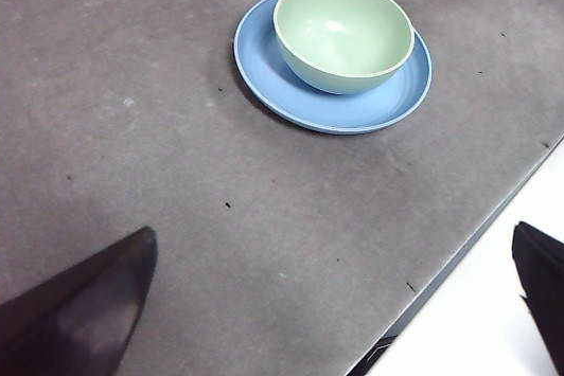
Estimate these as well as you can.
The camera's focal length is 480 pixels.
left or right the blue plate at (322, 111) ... Left.
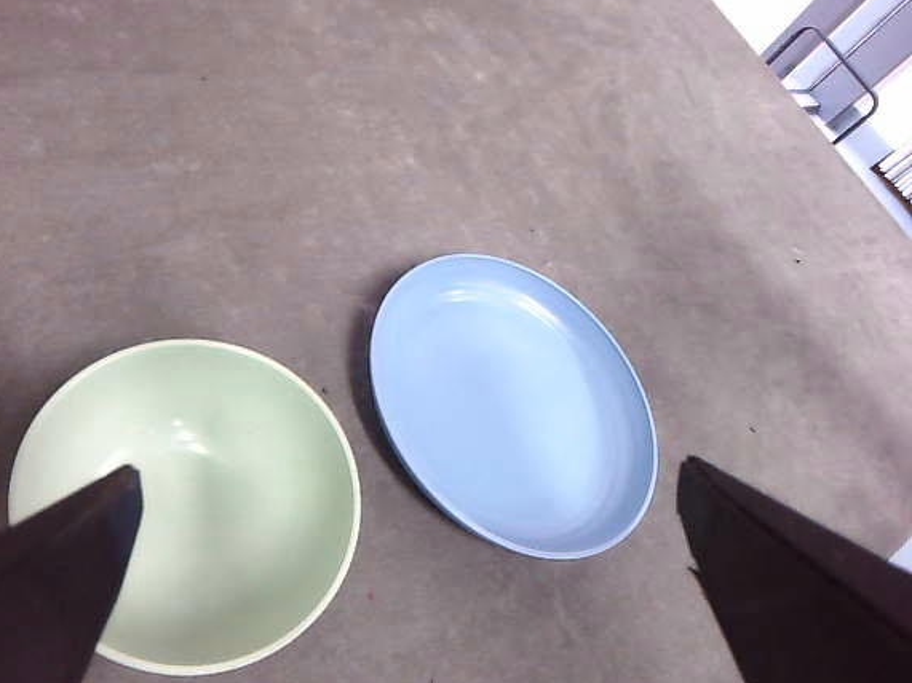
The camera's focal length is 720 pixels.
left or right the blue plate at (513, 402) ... Right.
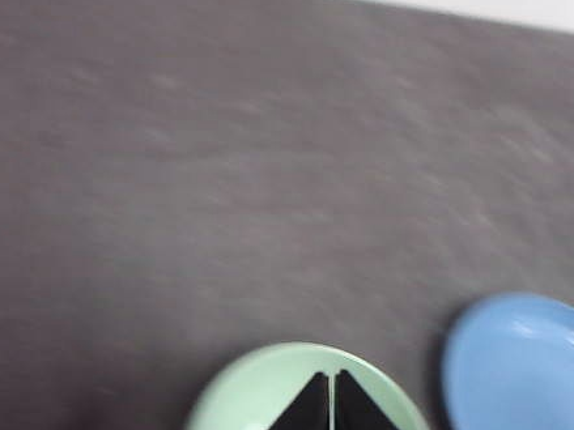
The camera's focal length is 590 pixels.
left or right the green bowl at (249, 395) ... Left.
